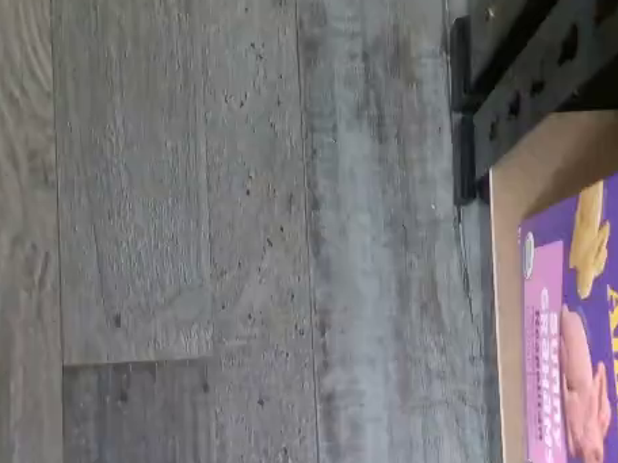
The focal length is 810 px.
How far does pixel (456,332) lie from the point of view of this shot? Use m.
around 0.458 m
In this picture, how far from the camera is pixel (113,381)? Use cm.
around 45.8 cm
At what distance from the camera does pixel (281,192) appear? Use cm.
around 47.0 cm
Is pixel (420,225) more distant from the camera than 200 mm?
yes
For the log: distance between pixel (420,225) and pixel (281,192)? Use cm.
around 8.2 cm
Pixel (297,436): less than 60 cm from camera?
yes
